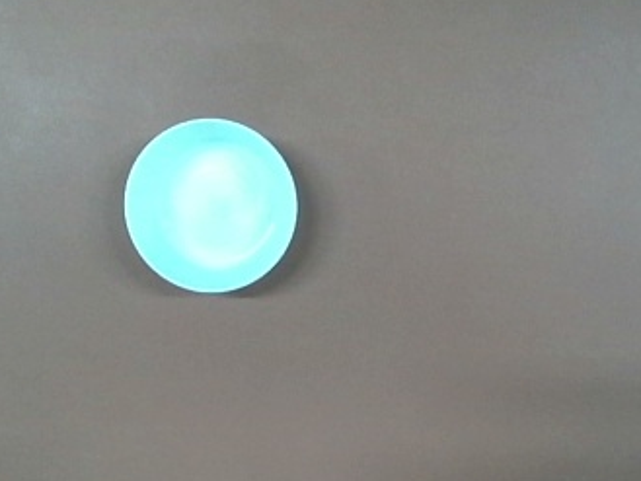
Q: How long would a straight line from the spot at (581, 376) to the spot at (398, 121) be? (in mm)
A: 239 mm
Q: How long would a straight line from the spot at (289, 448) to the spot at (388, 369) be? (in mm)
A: 100 mm
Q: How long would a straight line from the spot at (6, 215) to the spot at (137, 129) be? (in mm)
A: 119 mm
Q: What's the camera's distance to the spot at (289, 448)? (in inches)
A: 22.7 in
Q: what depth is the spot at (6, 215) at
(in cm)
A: 56.8 cm
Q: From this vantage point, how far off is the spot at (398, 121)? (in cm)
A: 56.7 cm
